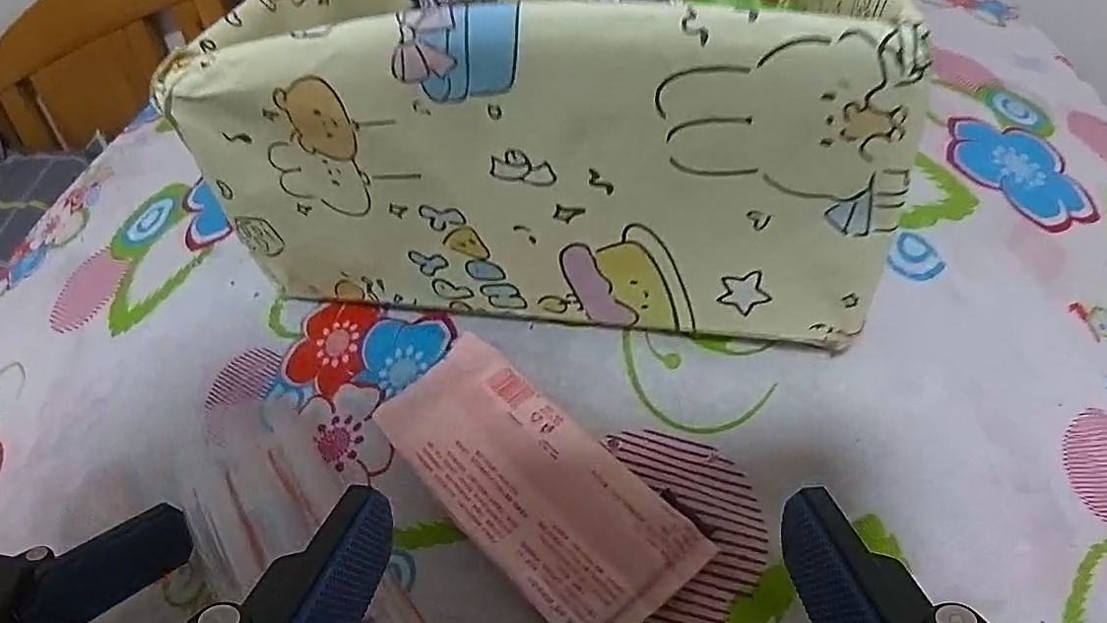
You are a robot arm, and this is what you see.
Q: A slot cut to match the width of the yellow cartoon-print box at column 428, row 120 is used for the pink packet at column 592, row 547. Is the slot too narrow or too wide for it?
A: Too wide.
Q: Would the yellow cartoon-print box at column 428, row 120 take up more room on the table than the pink packet at column 592, row 547?
A: Yes.
